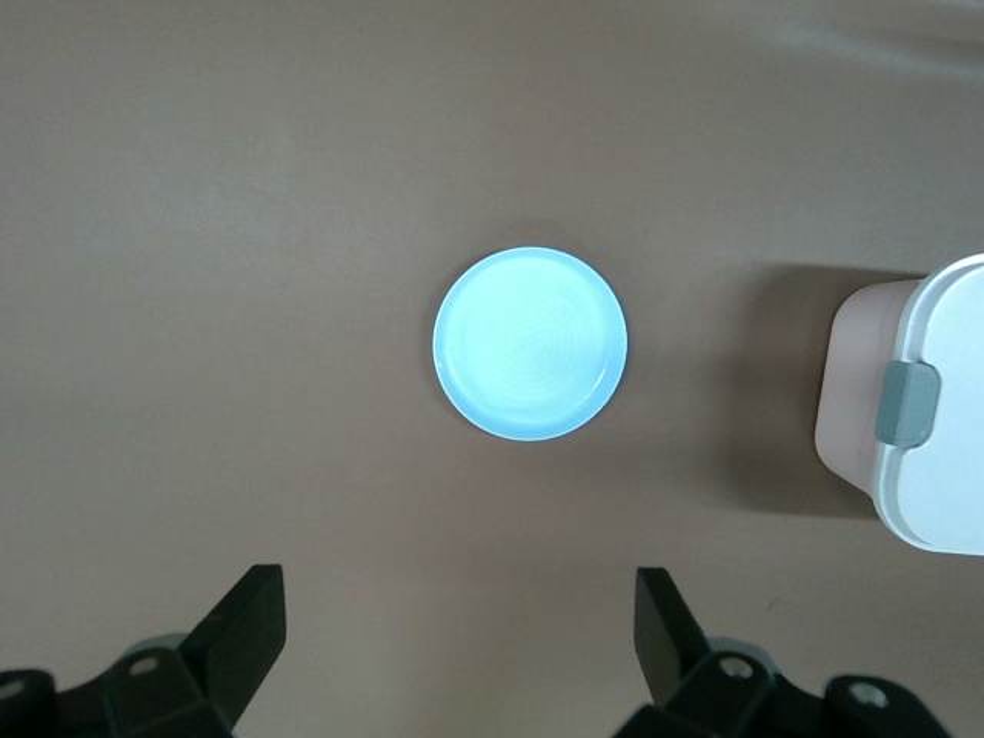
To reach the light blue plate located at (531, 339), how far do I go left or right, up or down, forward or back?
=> The TCP reaches the light blue plate after a tool-frame translation of 4.3 cm to the right, 6.1 cm up and 42.7 cm forward.
